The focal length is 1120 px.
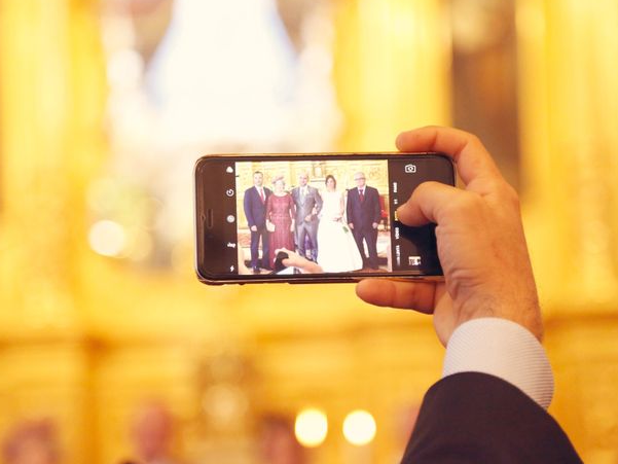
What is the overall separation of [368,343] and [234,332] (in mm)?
942

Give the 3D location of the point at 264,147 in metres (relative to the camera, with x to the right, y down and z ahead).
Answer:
(-0.32, -0.62, 8.16)

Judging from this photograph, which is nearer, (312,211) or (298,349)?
(312,211)

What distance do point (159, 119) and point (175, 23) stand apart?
2.35 feet

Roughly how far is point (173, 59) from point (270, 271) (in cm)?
676

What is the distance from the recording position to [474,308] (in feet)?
3.97

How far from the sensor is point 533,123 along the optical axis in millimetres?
7906

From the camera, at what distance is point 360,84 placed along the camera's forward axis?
814cm

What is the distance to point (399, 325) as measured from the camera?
749 cm

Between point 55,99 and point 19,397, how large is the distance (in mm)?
2140

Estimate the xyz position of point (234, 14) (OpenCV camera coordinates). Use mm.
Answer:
(-539, -1578, 8117)

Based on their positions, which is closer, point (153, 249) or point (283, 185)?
point (283, 185)

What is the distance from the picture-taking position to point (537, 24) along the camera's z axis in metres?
7.97

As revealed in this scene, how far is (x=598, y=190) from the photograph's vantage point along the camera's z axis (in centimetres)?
750

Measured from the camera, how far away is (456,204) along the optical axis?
121 centimetres

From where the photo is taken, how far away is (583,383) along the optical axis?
23.4 feet

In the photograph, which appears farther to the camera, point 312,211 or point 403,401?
point 403,401

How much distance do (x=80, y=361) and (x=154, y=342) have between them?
61cm

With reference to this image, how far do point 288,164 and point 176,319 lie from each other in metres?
6.48

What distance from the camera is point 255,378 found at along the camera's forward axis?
25.3ft

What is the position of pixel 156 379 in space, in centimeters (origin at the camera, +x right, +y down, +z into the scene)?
(-107, 103, 782)
